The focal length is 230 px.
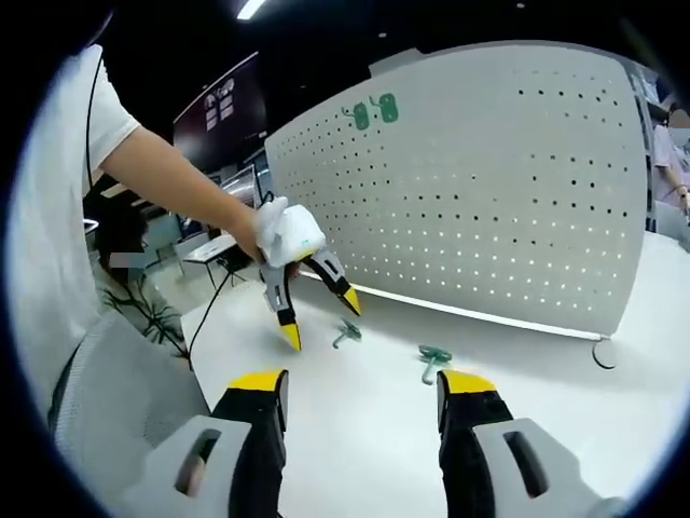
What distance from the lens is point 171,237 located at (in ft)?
13.85

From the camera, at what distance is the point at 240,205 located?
293 millimetres

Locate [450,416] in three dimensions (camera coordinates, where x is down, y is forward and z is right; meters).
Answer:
(0.055, 0.065, 0.033)

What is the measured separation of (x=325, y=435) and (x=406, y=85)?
1.402ft

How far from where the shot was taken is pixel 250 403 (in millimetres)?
72

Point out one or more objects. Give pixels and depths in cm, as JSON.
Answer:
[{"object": "white table", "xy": [367, 453], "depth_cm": 16.0}]

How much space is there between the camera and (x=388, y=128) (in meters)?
0.28

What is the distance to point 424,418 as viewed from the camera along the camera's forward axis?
0.19m

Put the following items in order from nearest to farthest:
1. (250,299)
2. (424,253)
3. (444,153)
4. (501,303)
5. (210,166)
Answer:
1. (444,153)
2. (501,303)
3. (424,253)
4. (250,299)
5. (210,166)

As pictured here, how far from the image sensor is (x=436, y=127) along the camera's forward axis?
23.7 centimetres

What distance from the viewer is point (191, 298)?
225.5 centimetres

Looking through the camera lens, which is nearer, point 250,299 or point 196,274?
point 250,299

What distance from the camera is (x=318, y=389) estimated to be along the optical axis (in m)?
0.25

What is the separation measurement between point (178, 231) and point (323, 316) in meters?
5.92

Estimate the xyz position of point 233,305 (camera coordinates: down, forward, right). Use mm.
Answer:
(100, 500, -311)

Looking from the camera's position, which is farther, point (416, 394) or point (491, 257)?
point (491, 257)

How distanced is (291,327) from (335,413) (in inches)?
5.18

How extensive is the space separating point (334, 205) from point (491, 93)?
0.32 metres
